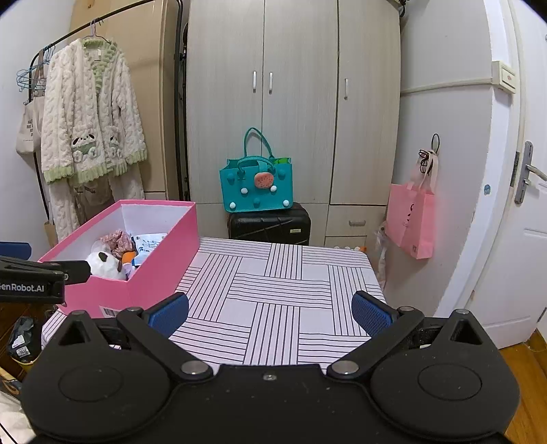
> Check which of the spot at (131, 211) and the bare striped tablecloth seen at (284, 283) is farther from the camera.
the spot at (131, 211)
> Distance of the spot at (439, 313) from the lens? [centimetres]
82.3 centimetres
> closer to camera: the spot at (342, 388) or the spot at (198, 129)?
the spot at (342, 388)
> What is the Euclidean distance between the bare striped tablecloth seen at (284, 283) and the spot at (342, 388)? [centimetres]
42.5 centimetres
